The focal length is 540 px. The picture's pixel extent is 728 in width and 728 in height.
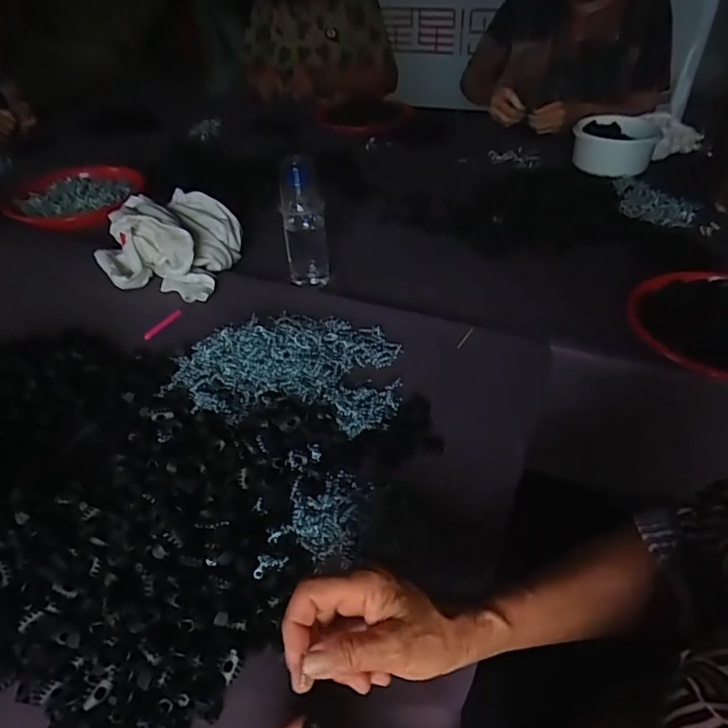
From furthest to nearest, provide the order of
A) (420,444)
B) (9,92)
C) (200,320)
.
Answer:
(9,92)
(200,320)
(420,444)

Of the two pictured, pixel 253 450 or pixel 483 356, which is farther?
pixel 483 356

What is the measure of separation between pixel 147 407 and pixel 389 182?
852mm

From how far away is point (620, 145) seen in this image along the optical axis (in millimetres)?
995

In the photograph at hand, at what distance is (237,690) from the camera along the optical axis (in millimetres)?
376

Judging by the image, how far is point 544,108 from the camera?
3.946ft

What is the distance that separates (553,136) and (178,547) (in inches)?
44.85

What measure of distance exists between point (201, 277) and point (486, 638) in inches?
24.09

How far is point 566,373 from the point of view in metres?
0.65

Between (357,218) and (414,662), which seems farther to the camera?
(357,218)

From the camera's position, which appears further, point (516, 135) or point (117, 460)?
point (516, 135)

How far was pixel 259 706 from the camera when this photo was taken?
14.64 inches

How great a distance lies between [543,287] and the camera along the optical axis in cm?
86.0

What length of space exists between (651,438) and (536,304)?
0.976 ft

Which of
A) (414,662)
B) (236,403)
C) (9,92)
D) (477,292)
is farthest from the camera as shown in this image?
(9,92)

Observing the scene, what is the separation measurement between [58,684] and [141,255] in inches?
22.96

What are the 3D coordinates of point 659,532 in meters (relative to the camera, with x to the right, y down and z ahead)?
(0.209, 0.119, 0.378)

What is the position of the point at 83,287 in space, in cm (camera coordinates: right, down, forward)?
(-40.6, -11.1, 77.7)

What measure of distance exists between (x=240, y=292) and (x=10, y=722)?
54.9 centimetres

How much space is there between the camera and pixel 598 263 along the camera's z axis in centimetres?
84.9

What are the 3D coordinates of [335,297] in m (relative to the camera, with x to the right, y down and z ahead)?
(-0.041, -0.095, 0.765)

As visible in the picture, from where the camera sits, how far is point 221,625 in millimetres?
393

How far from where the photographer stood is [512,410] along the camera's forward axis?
0.65m
